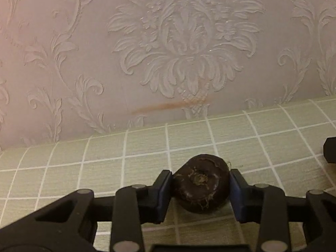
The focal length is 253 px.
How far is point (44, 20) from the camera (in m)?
0.18
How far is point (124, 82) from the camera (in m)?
0.23
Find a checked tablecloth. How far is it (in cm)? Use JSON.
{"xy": [274, 130], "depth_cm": 21.5}
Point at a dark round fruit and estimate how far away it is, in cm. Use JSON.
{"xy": [201, 183], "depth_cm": 13.8}
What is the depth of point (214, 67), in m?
0.24
